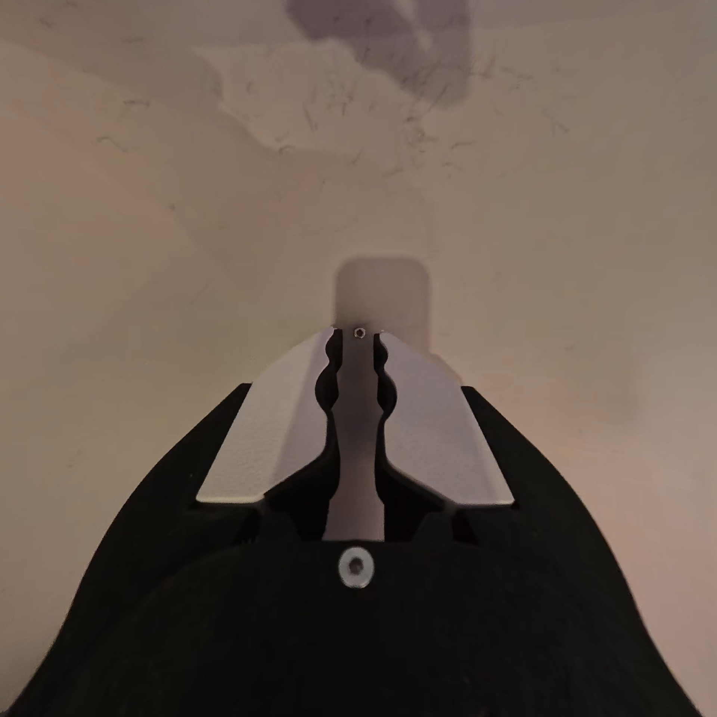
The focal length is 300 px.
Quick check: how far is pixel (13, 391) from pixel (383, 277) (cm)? 18.6cm.
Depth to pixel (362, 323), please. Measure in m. 0.154m.
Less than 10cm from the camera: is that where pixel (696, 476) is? No.
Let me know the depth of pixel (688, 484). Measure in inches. 6.4in.
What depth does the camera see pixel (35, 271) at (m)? 0.144m.
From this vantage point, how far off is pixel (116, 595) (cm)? 4.8cm.
